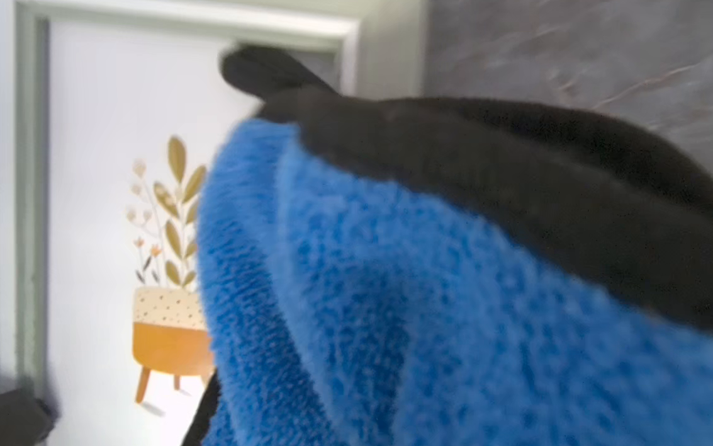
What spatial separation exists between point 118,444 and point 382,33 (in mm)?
160

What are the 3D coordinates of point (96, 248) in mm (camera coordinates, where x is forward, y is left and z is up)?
(160, 84, -8)

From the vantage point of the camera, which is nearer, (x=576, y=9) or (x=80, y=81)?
(x=576, y=9)

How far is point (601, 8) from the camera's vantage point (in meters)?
0.121

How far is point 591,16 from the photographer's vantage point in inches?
4.82

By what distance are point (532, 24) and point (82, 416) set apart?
19.7 cm

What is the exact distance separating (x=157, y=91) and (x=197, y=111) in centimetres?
1.3

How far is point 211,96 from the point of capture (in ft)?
0.487

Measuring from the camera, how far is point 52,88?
6.18 inches

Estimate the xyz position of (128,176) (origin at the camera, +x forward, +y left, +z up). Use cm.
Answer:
(15.6, 7.3, 1.4)

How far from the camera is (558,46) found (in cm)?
12.6

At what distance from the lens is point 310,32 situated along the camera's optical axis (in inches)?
5.11

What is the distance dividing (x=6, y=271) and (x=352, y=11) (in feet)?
0.443

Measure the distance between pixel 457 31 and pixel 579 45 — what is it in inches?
1.52

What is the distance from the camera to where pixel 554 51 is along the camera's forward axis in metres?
0.126

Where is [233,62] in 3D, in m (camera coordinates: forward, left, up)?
(0.138, 0.035, 0.045)

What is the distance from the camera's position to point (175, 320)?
15.8 cm

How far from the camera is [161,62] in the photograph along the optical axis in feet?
0.490

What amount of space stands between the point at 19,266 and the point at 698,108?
22.2 cm

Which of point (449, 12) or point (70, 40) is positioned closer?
point (449, 12)
